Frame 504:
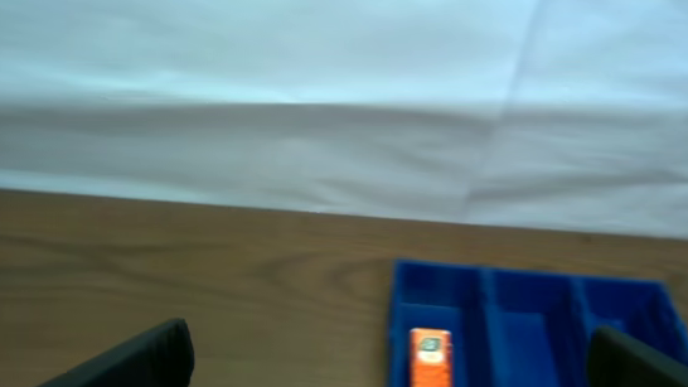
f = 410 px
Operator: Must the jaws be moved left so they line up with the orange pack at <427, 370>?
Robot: No.
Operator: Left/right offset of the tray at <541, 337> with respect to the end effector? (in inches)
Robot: 6.7 right
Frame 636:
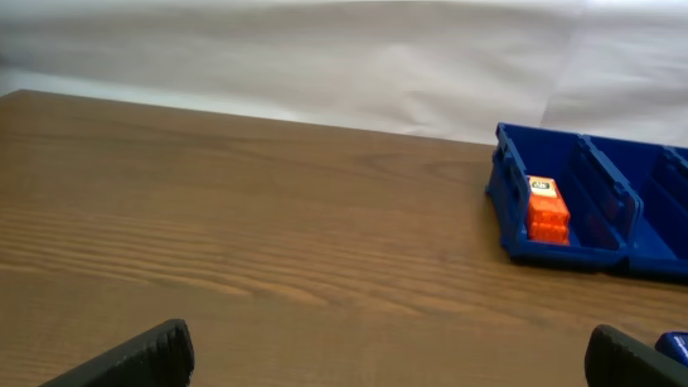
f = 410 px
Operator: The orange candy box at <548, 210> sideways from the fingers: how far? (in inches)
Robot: 5.7 right
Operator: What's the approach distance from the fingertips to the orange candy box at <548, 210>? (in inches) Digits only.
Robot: 11.3
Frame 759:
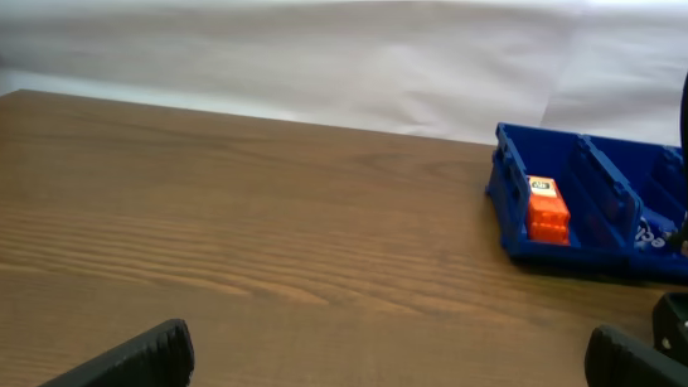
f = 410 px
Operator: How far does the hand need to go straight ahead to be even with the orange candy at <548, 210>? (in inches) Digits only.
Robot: 11.3
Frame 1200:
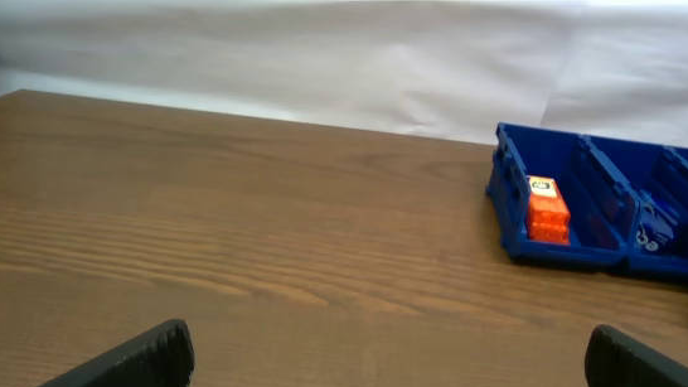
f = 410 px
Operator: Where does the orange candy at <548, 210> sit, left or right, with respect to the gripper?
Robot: right
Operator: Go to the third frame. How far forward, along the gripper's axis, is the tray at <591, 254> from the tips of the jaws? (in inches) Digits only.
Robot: 9.7
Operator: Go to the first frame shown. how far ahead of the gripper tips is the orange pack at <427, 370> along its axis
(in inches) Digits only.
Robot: 8.3
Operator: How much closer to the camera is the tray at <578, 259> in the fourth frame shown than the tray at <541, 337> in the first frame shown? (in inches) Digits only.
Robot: 4.2
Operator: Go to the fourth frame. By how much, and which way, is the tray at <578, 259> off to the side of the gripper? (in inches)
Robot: 6.5 right
